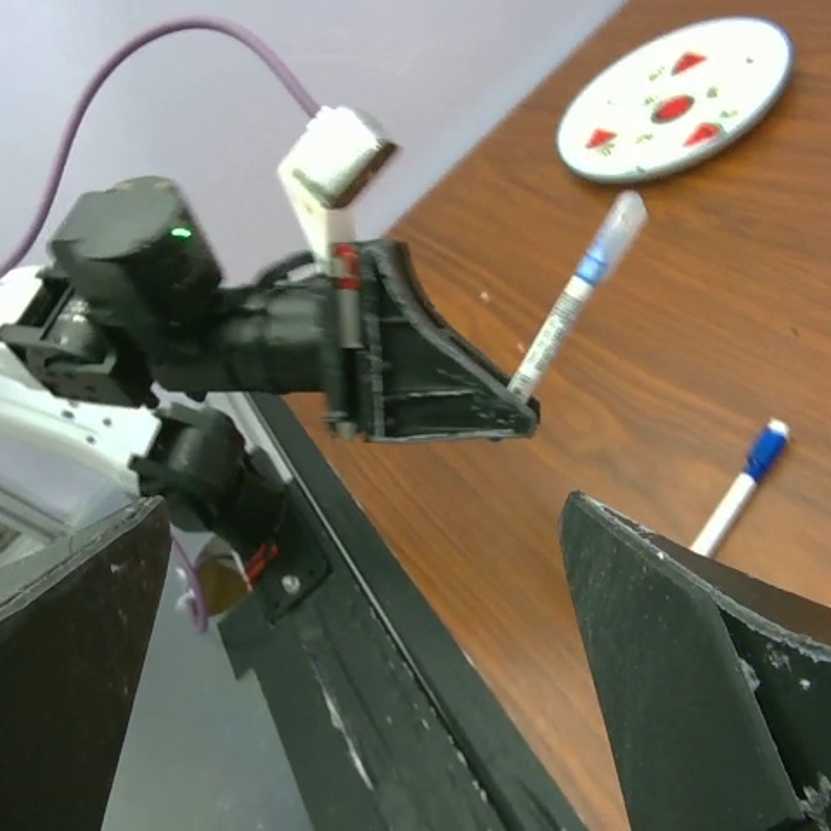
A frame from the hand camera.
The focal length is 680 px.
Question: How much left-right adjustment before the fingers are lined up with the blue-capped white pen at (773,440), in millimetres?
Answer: right by 242 millimetres

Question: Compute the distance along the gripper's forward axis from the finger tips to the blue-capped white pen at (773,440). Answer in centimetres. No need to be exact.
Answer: about 17 centimetres

